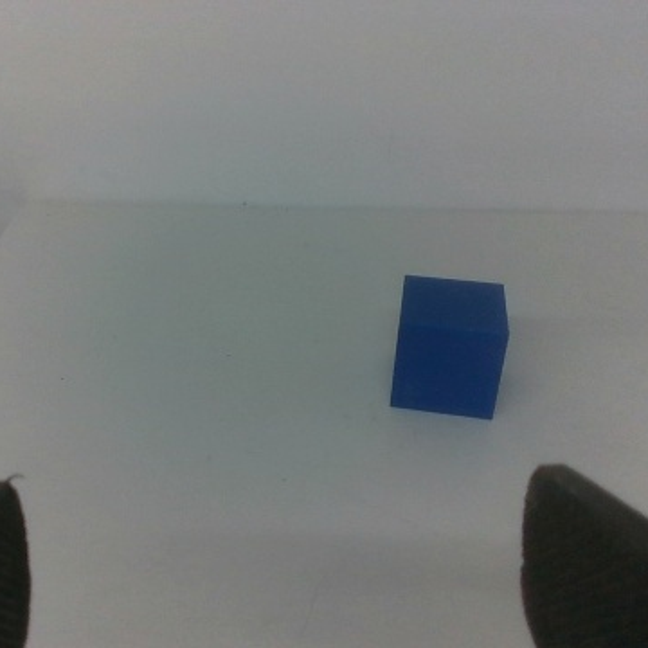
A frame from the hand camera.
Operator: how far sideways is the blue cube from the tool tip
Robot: Right: 0.091m.
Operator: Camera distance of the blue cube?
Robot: 0.383m.
